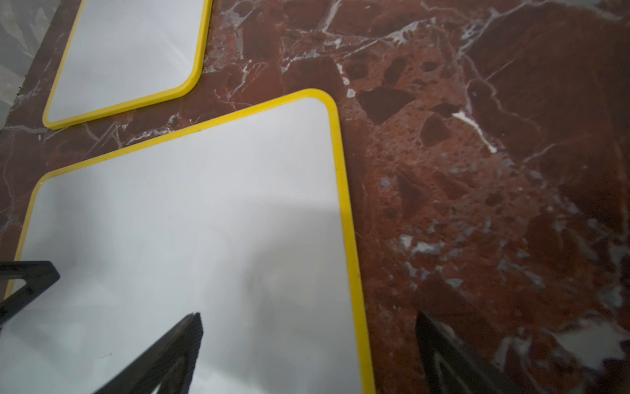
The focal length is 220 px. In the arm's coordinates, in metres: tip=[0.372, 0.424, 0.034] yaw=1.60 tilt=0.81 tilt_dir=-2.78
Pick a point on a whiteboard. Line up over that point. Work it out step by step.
Whiteboard: at (204, 220)
Going straight down, the gripper lands at: (321, 316)
Gap right in the image ≈ -0.079 m
Gap up in the image ≈ 0.050 m
Image right, in the arm's axes = (cos(yaw), sin(yaw)) = (cos(1.60), sin(1.60)) = (-0.029, 1.000)
Image up, in the arm's axes = (-sin(yaw), cos(yaw)) = (-1.000, -0.029)
Move = gap right * image right + gap up * image up = -0.079 * (-0.029, 1.000) + 0.050 * (-1.000, -0.029) = (-0.048, -0.080) m
New position = tip + move = (0.372, 0.424) + (-0.048, -0.080) = (0.324, 0.344) m
Length of the move = sqrt((-0.048)^2 + (-0.080)^2) = 0.093 m
Already lined up (within 0.02 m)? 0.093 >= 0.02, so no
